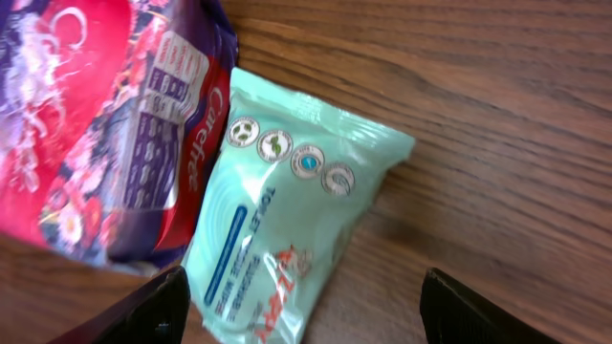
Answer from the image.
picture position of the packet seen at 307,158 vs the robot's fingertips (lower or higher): higher
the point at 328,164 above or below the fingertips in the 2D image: above
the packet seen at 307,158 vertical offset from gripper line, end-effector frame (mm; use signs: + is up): 23
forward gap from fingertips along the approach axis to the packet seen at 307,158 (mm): 45
